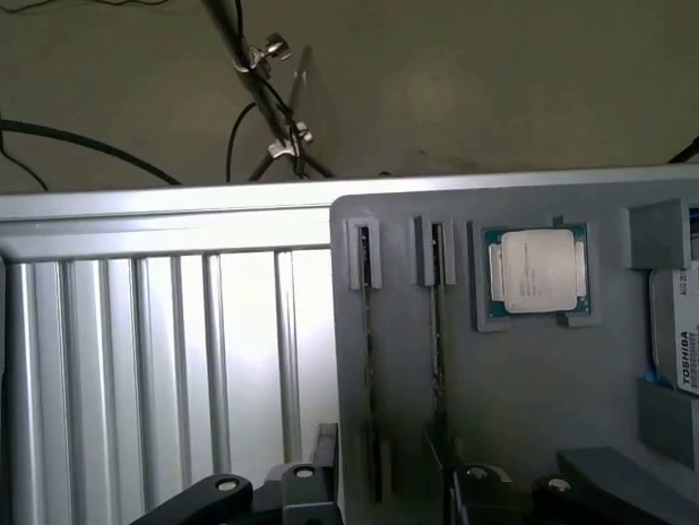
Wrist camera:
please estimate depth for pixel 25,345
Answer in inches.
9.4 in
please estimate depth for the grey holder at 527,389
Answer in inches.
9.4 in
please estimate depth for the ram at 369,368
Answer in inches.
9.1 in
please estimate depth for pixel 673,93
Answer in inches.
44.6 in
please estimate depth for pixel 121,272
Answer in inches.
9.6 in
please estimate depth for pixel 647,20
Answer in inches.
44.9 in
